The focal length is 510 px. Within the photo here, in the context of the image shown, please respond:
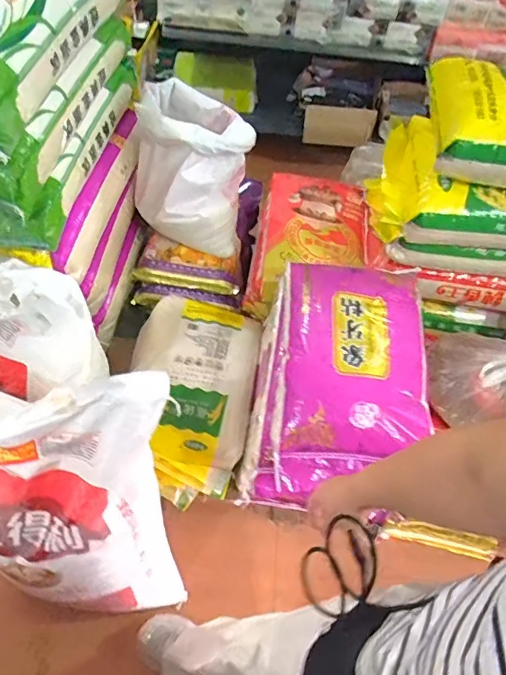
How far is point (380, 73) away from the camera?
2066 mm

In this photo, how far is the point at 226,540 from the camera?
3.927ft

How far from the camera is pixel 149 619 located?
3.571 ft

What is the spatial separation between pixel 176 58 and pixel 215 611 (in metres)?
1.97

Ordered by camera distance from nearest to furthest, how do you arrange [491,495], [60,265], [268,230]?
[491,495] < [60,265] < [268,230]

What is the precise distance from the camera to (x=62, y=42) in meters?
0.93

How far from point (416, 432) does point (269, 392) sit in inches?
10.92

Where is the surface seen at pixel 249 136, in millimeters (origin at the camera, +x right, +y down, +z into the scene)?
(-7, -471, 1199)

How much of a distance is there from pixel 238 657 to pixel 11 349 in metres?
0.64

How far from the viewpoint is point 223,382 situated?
116.1 cm

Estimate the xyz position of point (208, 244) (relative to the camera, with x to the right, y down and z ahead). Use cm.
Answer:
(-12.2, -25.5, 139.6)

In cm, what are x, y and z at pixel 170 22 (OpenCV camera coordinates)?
(-29.6, -113.5, 184.1)

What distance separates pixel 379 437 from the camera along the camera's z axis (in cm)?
86.0

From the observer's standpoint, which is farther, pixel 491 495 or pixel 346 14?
pixel 346 14

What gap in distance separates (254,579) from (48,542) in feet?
1.68

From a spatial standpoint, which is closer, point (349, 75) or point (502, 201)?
point (502, 201)

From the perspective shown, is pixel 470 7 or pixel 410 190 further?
pixel 470 7

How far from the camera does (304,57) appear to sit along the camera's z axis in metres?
2.05

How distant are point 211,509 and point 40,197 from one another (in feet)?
2.55

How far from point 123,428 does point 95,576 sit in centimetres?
35.3

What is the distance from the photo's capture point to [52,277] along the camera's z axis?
1038mm

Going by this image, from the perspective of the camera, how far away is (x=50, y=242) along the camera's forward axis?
1023mm

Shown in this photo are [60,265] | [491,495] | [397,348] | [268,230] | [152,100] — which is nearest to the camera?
[491,495]
